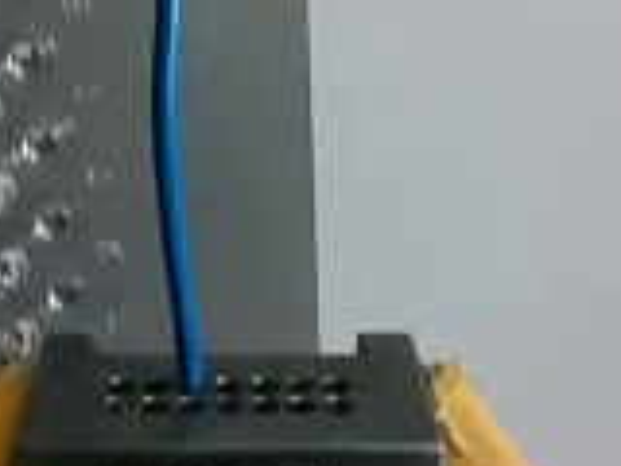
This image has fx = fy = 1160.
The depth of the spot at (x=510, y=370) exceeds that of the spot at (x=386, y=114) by 17.0 cm.
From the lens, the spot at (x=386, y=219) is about 109.7 cm away.
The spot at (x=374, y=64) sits 101.6 cm from the camera.
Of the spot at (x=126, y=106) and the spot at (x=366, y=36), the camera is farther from the spot at (x=366, y=36).
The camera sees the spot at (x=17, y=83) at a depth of 24.2 cm.
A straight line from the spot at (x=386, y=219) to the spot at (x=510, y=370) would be 23.4 cm long.
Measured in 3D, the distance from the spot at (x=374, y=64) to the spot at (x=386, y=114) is 5.0 cm.
